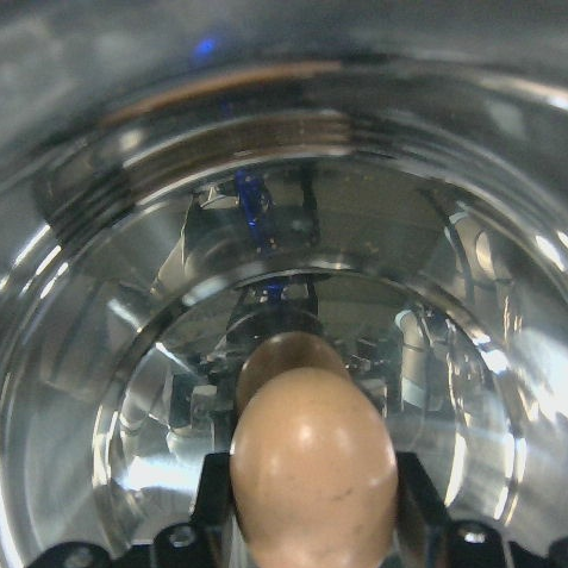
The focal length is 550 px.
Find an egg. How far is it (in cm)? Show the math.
Pixel: (311, 457)
Endpoints: (230, 469), (395, 469)
Size in pixels = 395 - 230 = 165 px
True size ~ 4.1 cm
Distance from the camera = focal length * true size / size in pixels = 550 * 4.1 / 165 = 13.7 cm
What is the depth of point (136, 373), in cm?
17.9
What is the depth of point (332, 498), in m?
0.126
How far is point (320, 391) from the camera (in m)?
0.137
